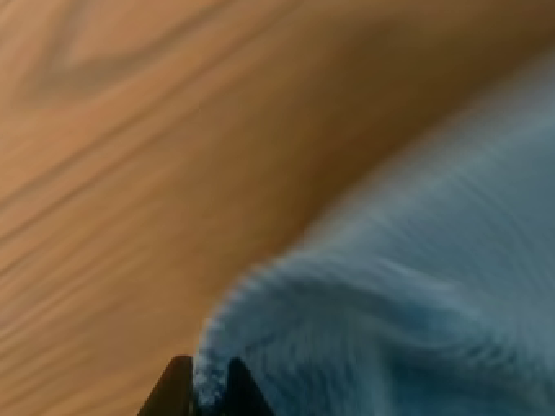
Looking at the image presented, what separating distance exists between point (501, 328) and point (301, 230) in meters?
0.05

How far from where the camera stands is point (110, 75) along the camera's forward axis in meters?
0.18

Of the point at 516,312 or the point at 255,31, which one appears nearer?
the point at 516,312

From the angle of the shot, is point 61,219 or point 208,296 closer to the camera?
point 208,296

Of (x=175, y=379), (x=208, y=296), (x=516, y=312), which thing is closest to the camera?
(x=175, y=379)

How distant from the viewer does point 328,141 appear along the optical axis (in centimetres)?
14.7

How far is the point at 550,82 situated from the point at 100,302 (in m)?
0.14

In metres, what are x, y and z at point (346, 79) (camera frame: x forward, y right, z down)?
(0.147, 0.018, -0.035)

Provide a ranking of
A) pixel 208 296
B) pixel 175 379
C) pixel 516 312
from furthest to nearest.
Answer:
pixel 208 296 → pixel 516 312 → pixel 175 379

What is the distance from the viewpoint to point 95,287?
6.92 inches

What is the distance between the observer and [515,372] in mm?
116

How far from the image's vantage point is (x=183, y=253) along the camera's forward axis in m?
0.16

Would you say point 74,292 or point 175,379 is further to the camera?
point 74,292

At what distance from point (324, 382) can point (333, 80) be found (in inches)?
3.11

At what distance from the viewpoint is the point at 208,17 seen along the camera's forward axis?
16.8 cm

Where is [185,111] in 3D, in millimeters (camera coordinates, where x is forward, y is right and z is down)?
(168, -30, -31)

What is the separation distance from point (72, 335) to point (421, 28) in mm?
146

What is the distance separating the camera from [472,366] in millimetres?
120

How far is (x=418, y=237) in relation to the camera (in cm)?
12.7

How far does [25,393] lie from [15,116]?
10.8 centimetres

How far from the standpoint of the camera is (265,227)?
15.2cm

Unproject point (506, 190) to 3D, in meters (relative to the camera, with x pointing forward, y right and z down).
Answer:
(0.122, 0.049, -0.004)
